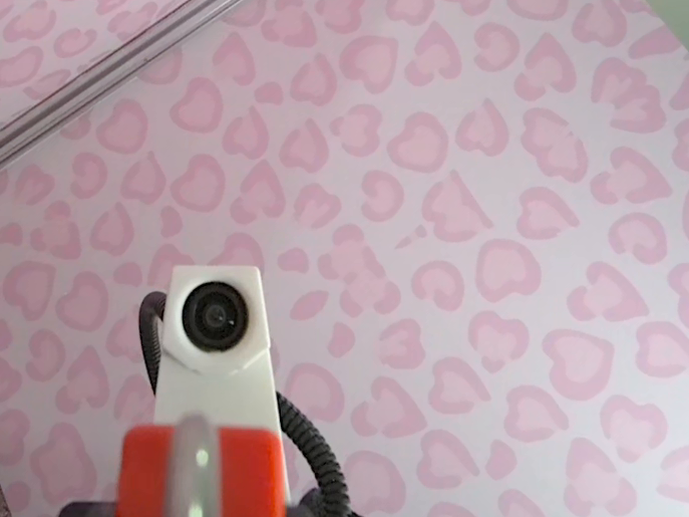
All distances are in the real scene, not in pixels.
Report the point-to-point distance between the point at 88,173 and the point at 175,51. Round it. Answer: 0.19 m.
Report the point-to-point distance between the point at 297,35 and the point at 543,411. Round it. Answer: 0.50 m.
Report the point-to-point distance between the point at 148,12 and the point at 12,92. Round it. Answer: 0.20 m.
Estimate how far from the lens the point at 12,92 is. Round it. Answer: 0.76 m.
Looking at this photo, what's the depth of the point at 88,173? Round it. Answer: 0.85 m.
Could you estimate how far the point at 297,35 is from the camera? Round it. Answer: 0.87 m.
